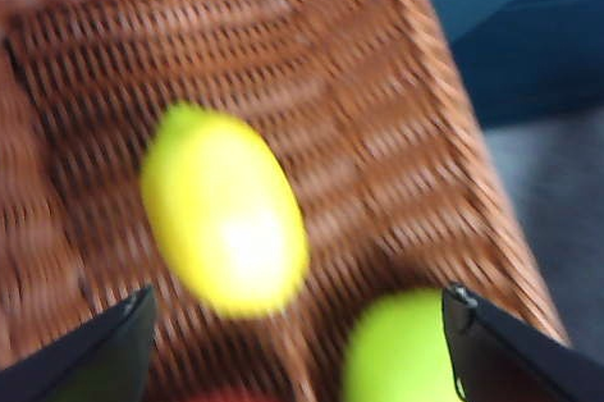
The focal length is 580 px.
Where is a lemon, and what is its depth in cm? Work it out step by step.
Position in the image: (222, 208)
Edge pixels: (185, 104), (260, 315)
Size in the image = √((260 − 185)² + (315 − 104)²) = 224 px
Real size ≈ 8.2 cm
Depth = focal length × real size ÷ size in the image = 580 × 8.2 ÷ 224 = 21.2 cm
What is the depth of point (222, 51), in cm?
26.8
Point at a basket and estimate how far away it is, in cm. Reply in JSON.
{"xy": [59, 7], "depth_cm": 24.7}
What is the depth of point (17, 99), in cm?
22.7
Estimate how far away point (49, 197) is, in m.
0.223
